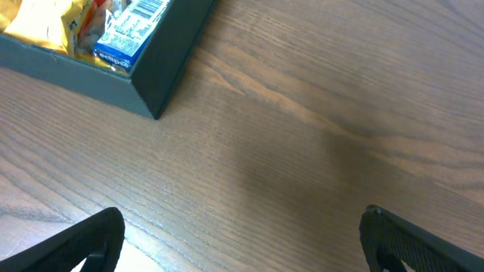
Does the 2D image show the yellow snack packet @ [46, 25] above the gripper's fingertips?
yes
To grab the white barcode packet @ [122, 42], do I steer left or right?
left
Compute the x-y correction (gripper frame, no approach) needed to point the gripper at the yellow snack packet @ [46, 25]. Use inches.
left: 5.8 in, up: 2.8 in
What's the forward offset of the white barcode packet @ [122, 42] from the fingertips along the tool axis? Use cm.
roughly 13.1 cm
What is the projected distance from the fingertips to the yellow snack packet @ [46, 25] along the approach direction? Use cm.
roughly 12.8 cm
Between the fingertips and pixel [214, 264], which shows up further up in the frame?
the fingertips
